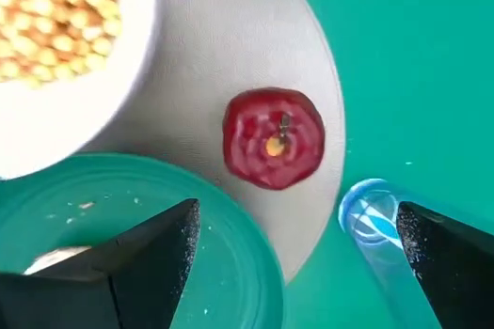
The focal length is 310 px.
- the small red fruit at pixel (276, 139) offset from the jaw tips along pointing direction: 5.2 centimeters
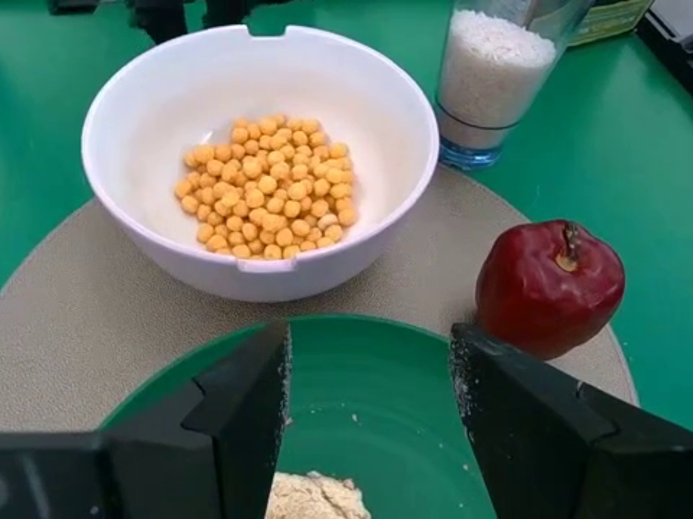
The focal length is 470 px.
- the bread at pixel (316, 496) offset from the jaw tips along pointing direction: 5.7 centimeters
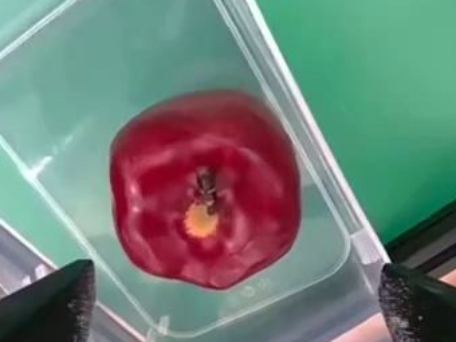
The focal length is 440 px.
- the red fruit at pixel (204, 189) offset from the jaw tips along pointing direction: 2.6 centimeters
